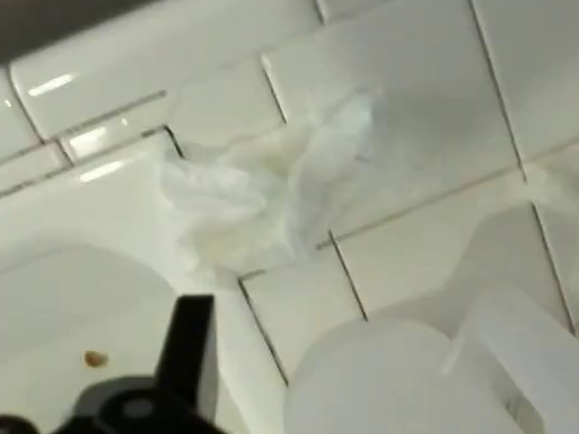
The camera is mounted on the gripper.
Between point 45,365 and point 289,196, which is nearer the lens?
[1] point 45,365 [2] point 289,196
[2]
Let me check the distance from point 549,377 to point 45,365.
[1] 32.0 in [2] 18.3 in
[2]
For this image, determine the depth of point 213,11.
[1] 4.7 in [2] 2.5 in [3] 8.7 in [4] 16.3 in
[4]
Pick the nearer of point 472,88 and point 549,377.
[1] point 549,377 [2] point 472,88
[1]
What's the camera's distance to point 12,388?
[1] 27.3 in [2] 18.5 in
[1]
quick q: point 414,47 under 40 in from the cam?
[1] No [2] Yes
[2]
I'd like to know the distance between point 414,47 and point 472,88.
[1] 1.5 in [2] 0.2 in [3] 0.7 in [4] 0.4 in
[1]
